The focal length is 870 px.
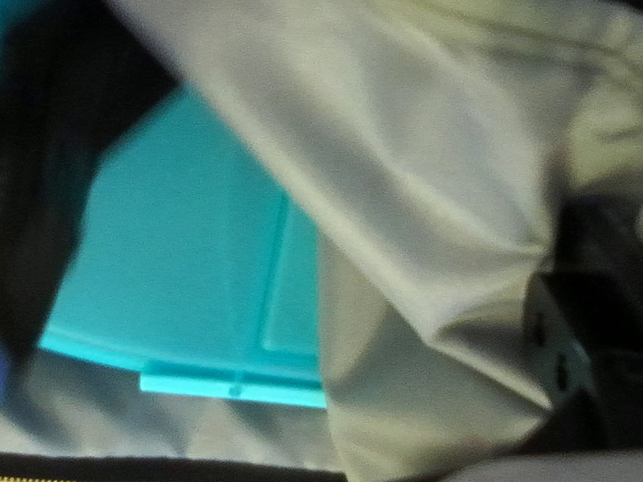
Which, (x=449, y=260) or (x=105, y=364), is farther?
(x=105, y=364)

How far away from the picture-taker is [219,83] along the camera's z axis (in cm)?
15.4

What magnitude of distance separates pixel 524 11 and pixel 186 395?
154mm

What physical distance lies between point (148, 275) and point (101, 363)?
0.106 feet

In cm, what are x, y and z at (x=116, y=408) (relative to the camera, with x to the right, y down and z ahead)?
(-6.1, 5.0, 25.2)

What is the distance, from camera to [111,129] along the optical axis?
0.158 metres

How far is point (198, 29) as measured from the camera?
0.500 feet

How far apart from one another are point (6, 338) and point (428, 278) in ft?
0.247

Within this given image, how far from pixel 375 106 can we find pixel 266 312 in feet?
0.331

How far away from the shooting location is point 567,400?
122 mm

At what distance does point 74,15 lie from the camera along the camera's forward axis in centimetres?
15.7

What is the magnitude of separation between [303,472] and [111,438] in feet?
0.200

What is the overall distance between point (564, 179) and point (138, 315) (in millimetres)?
127

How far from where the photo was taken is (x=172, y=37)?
153 mm

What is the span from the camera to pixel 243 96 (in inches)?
6.06

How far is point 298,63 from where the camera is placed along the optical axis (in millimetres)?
152

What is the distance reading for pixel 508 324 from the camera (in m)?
0.165

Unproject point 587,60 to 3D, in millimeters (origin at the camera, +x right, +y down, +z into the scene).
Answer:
(44, -30, 146)

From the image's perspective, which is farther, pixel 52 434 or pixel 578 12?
pixel 52 434

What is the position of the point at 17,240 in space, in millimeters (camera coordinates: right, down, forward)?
(-48, 0, 136)
